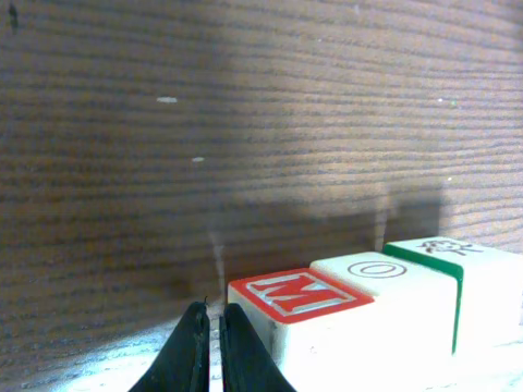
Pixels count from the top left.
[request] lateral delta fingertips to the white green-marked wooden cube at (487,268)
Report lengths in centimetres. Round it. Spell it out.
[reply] Eight centimetres to the right.
